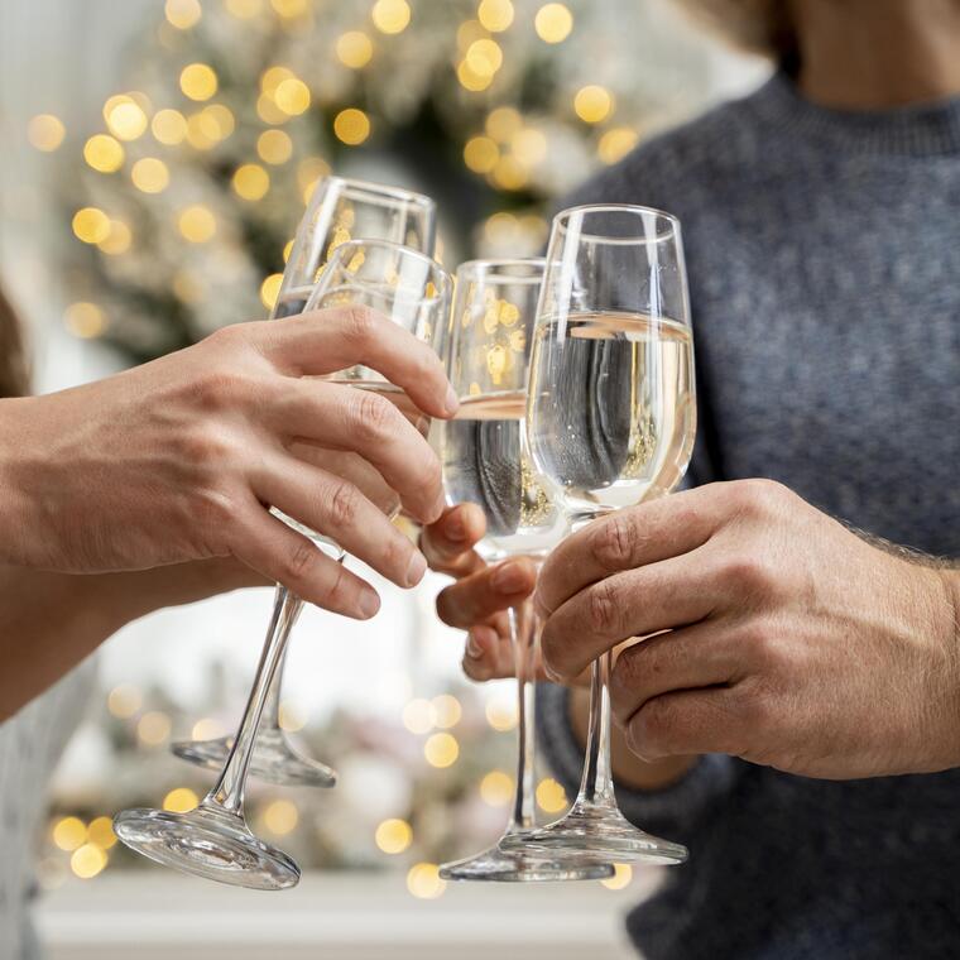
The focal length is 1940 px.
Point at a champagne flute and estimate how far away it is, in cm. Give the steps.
Position in the image: (608, 432)
Endpoints: (603, 852), (613, 205)
Size in pixels = sqrt((613 - 603)^2 + (852 - 205)^2) = 647 px
Physical size ≈ 22.0 cm
Distance = focal length * physical size / size in pixels = 1940 * 22.0 / 647 = 66.0 cm
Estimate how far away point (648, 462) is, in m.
0.657
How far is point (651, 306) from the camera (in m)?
0.662
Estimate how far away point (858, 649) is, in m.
0.657
